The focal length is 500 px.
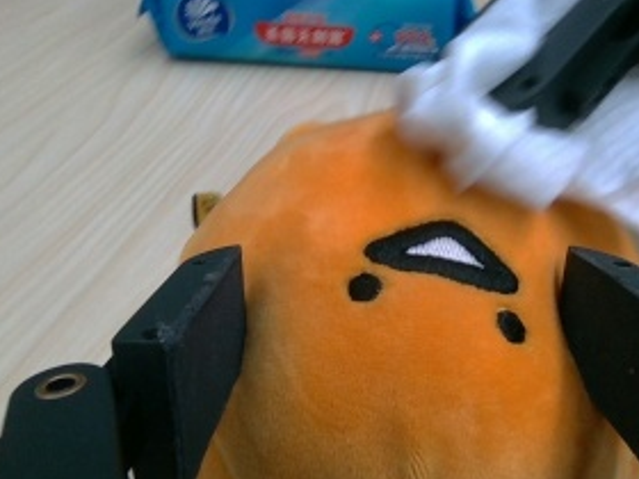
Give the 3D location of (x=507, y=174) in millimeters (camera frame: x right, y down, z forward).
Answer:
(37, -13, 94)

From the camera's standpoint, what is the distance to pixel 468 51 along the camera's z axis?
9.2 cm

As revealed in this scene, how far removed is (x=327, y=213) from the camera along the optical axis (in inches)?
3.93

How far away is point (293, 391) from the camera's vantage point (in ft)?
0.262

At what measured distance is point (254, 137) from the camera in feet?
0.917

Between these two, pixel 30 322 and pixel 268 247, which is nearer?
pixel 268 247

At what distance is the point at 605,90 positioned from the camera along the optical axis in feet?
0.338

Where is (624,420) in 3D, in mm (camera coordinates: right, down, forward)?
(47, 28, 73)

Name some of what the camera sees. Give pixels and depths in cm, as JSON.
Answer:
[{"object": "orange plush toy", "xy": [411, 393], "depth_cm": 7.5}]

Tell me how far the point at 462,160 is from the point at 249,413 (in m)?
0.062

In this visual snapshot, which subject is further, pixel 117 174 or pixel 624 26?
pixel 117 174

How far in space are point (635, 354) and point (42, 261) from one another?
225 mm

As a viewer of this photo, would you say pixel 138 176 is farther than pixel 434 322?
Yes

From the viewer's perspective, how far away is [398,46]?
31.0 centimetres

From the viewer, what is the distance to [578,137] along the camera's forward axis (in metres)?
0.105

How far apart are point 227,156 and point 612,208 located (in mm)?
208

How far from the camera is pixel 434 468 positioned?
0.071 meters

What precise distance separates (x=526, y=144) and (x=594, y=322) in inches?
1.38
